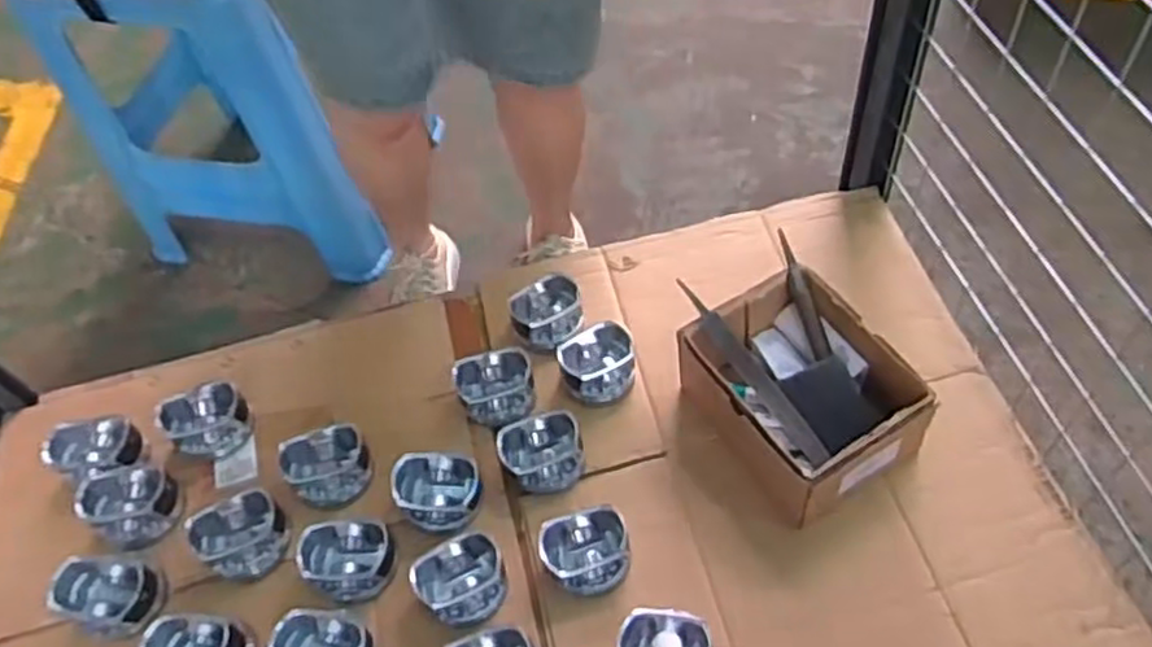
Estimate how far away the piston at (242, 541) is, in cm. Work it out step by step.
Opposite edges: (185, 535), (288, 535)
Actual size: about 9.5 cm
Apparent size = 288 - 185 = 103 px
Focal length: about 850 px
Depth = focal length * actual size / apparent size = 850 * 9.5 / 103 = 78.4 cm
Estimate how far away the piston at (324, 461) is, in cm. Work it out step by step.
Opposite edges: (278, 466), (371, 466)
Actual size: about 8.9 cm
Apparent size = 371 - 278 = 93 px
Depth = focal length * actual size / apparent size = 850 * 8.9 / 93 = 81.3 cm
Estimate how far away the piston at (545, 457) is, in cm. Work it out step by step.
Opposite edges: (496, 452), (584, 452)
Actual size: about 8.4 cm
Apparent size = 584 - 496 = 88 px
Depth = focal length * actual size / apparent size = 850 * 8.4 / 88 = 81.1 cm
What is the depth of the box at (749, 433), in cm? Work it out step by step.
Opposite edges: (730, 298), (877, 476)
Actual size: about 22.0 cm
Apparent size = sqrt((877 - 730)^2 + (476 - 298)^2) = 231 px
Depth = focal length * actual size / apparent size = 850 * 22.0 / 231 = 81.0 cm
